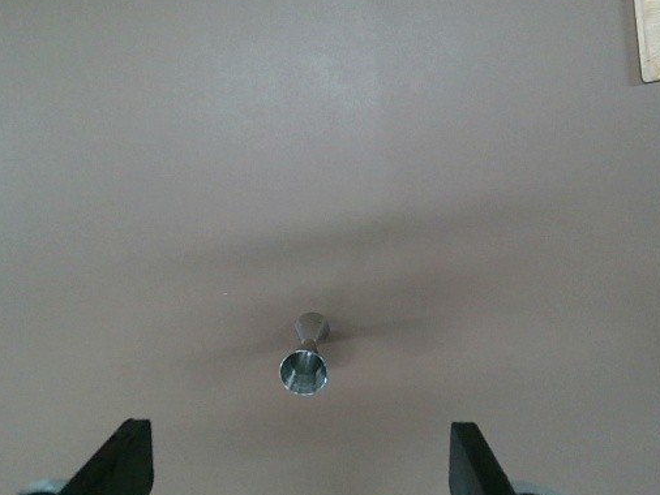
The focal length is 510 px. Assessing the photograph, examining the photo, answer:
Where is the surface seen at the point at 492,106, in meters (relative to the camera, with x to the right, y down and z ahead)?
(0.177, -0.154, 0.545)

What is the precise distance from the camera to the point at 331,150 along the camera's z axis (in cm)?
56.1

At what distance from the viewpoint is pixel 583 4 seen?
0.52 meters

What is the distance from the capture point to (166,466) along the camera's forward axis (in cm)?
65.9

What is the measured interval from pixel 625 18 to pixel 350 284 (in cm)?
41.2

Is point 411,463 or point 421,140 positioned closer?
point 421,140

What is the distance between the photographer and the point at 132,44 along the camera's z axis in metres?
0.54

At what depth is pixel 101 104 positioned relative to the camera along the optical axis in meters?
0.56

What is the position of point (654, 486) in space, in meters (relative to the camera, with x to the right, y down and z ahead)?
(0.420, 0.310, 0.649)

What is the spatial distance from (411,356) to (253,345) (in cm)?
19.2

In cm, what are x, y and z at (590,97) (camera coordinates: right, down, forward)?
(28.3, -16.4, 54.0)

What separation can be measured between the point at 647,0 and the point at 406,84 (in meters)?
0.26

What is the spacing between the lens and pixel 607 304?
1.948 feet

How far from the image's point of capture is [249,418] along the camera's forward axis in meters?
0.64

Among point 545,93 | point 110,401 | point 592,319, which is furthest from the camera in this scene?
point 110,401

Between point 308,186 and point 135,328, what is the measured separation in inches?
10.79

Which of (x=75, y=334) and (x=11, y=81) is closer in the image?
(x=11, y=81)

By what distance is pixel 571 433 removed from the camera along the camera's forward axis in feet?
2.08

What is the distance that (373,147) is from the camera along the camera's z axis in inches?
22.00

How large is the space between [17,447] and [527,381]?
2.153 ft

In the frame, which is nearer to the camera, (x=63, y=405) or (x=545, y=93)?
(x=545, y=93)

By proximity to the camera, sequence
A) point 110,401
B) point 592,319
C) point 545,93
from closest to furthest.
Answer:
point 545,93 < point 592,319 < point 110,401

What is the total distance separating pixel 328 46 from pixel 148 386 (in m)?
0.46
